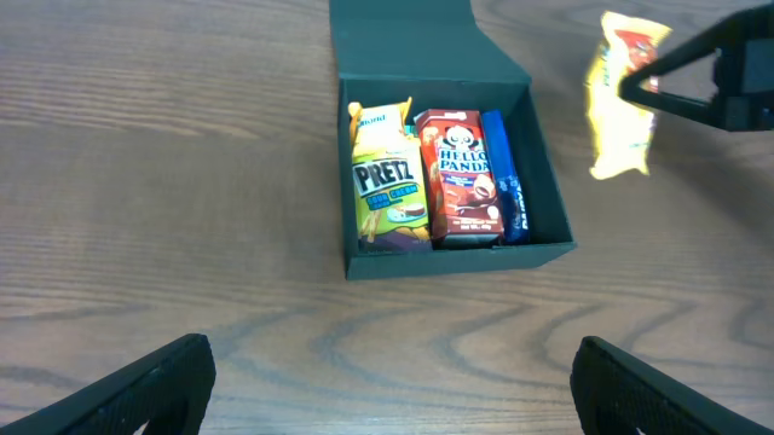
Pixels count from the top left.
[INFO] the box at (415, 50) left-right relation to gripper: right
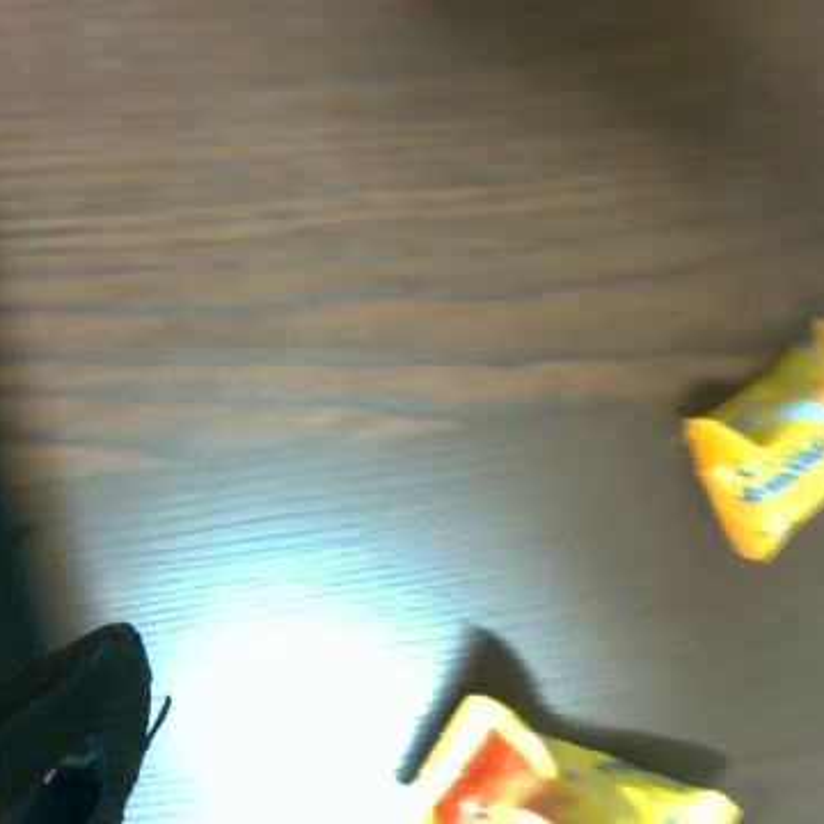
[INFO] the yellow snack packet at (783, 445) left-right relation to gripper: right
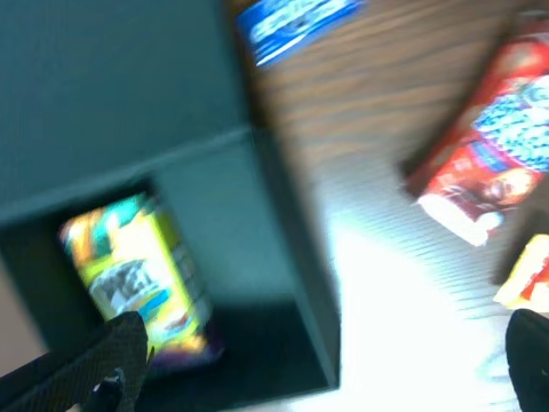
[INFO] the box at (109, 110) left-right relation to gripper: left
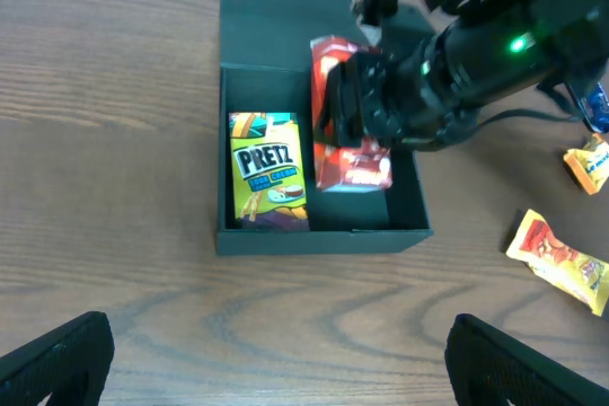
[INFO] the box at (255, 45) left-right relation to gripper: left
